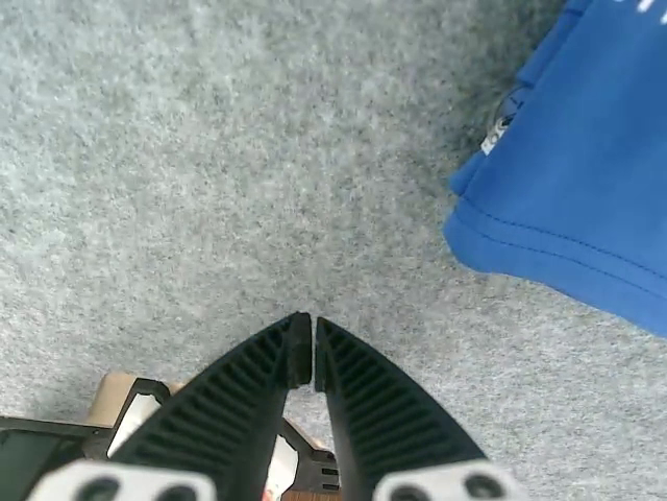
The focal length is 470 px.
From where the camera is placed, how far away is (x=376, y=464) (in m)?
0.082

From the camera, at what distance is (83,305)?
225 millimetres

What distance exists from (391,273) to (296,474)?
152 mm

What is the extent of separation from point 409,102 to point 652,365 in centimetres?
16.0

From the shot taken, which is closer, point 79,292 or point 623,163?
point 623,163

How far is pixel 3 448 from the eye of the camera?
0.923 feet

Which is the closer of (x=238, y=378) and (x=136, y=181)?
(x=238, y=378)

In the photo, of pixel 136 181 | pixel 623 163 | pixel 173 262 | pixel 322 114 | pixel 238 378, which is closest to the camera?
pixel 238 378

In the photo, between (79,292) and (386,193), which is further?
(79,292)

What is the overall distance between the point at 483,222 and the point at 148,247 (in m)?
0.139

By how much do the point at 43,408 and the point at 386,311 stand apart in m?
0.222

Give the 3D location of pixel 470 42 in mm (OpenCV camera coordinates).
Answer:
(38, -63, 142)

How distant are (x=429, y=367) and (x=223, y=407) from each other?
0.474ft

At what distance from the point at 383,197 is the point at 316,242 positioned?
34 millimetres

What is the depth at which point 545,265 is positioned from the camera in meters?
0.148

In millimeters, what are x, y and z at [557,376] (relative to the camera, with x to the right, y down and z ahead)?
(98, 57, 217)

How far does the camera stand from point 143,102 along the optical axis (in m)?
0.165

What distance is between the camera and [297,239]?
0.190m

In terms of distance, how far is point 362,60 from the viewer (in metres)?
0.148

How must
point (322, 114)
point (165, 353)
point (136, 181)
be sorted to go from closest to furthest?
point (322, 114) < point (136, 181) < point (165, 353)

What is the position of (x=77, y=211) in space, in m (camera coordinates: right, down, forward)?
(-0.110, -0.016, 0.194)

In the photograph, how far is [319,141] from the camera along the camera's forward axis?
16.5 centimetres

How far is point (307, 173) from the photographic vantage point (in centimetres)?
17.3
